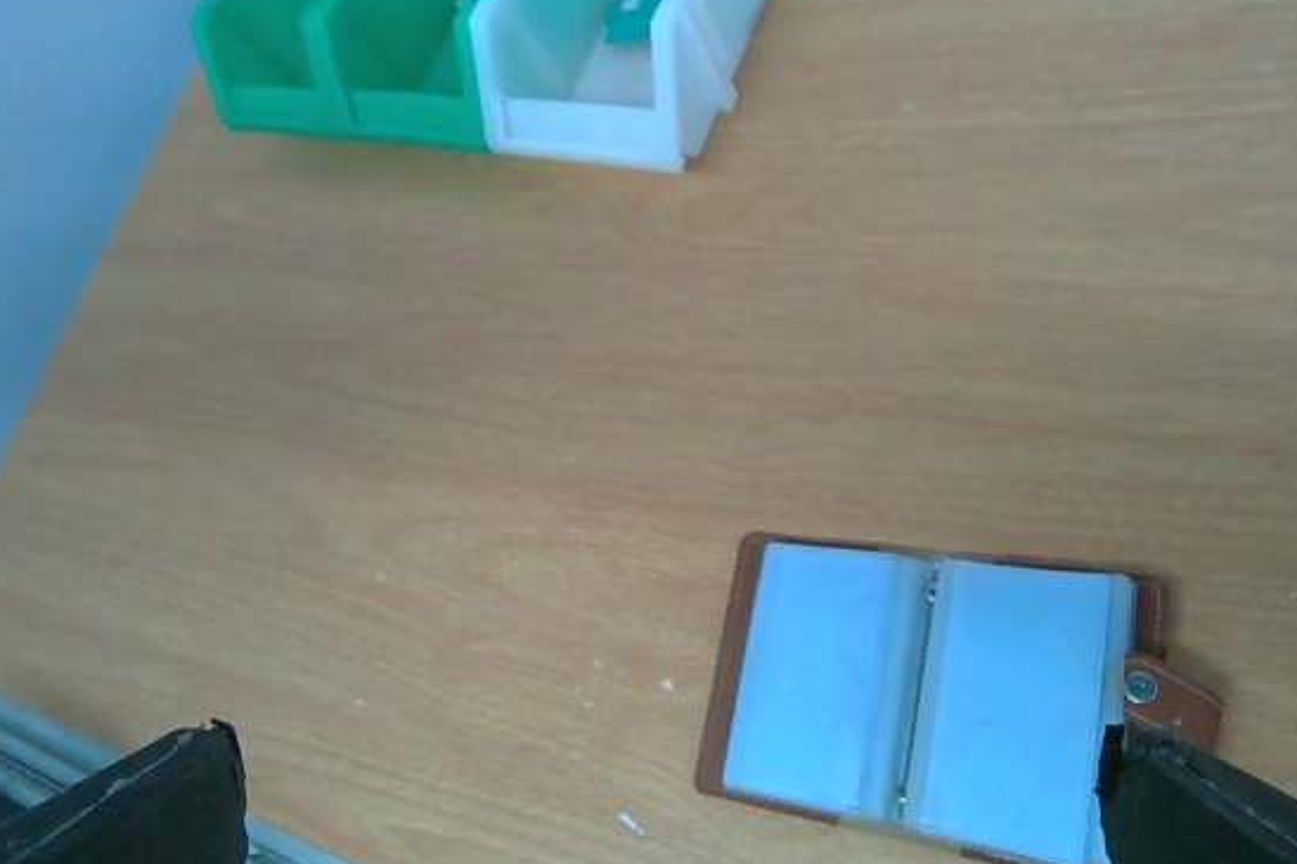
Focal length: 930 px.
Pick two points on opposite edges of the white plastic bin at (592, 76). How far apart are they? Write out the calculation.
Physical span: about 13.9 cm
Opposite edges: (474, 30), (751, 30)
Span in pixels = 751 - 474 = 277 px
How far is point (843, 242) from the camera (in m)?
0.423
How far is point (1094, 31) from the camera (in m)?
0.411
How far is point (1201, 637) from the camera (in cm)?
30.9
